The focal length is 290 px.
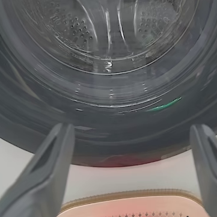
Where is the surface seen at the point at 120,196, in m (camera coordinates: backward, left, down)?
(-0.501, -0.022, 0.151)

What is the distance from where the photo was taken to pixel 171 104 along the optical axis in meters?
0.414

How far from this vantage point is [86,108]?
42.8cm

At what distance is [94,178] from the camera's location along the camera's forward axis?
1.667 ft

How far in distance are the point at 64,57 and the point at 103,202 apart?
0.246 meters

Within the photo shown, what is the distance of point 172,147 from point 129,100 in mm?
96

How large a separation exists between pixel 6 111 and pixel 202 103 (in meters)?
0.269

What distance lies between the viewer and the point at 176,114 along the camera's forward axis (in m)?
0.413

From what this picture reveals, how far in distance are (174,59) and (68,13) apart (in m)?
0.161

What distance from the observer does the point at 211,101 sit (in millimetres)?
398

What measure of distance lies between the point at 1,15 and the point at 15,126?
149 millimetres

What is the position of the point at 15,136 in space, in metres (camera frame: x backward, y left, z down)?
(-0.430, 0.130, 0.040)

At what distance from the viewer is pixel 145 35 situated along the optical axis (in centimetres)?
41.0

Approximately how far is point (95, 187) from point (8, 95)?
222mm

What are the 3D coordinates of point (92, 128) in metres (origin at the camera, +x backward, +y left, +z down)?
(-0.429, 0.021, 0.029)

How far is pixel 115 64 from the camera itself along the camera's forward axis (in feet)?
1.423

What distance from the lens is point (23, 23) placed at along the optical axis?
15.79 inches

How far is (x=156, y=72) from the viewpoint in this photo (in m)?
0.432
